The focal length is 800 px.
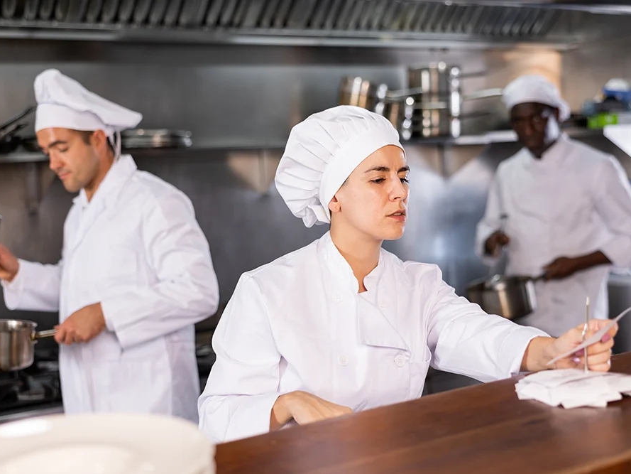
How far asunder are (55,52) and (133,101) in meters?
0.38

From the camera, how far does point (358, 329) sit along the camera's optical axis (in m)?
1.68

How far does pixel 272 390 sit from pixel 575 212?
2410 millimetres

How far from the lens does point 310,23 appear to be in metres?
3.68

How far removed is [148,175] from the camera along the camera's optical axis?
269 cm

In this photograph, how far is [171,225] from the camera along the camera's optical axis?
2.52 meters

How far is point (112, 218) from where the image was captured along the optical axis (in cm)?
258

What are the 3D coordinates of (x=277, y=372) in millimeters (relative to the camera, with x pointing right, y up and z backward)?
(-77, -277, -1628)

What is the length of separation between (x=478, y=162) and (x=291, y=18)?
1299 millimetres

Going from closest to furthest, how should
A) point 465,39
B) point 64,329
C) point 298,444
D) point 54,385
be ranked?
1. point 298,444
2. point 64,329
3. point 54,385
4. point 465,39

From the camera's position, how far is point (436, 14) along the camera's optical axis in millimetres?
3960

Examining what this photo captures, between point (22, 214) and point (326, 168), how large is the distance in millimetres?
1976

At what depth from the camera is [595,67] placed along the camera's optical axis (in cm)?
446

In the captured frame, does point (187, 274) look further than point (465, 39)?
No

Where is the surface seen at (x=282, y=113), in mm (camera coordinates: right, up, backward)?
(-155, 586, -3784)

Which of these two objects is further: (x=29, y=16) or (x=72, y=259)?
(x=29, y=16)

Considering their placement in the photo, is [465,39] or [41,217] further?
[465,39]

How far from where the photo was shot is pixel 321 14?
365cm

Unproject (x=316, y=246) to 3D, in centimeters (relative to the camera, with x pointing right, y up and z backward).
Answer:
(0, -2, -182)

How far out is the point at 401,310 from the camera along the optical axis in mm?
1740

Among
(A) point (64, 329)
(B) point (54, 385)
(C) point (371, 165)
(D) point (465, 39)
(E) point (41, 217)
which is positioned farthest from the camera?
(D) point (465, 39)

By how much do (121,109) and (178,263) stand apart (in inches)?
23.0

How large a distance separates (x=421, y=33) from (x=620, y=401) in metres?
3.02
